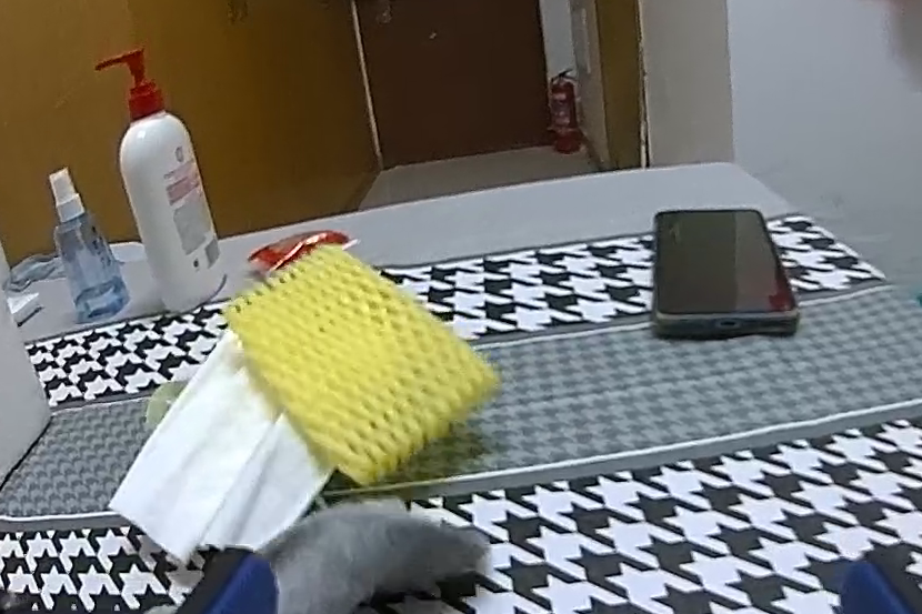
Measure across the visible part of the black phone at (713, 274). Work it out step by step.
True size ≈ 7.6 cm
Endpoints: (654, 274), (784, 274)
Apparent size = 784 − 654 = 130 px
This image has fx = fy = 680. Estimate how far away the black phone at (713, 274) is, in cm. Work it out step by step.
Depth = focal length × true size / apparent size = 680 × 7.6 / 130 = 39.8 cm
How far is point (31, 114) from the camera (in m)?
1.224
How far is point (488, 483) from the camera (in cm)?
26.7
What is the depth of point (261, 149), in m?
2.026
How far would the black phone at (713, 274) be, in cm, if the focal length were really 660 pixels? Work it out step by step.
Depth = focal length × true size / apparent size = 660 × 7.6 / 130 = 38.6 cm
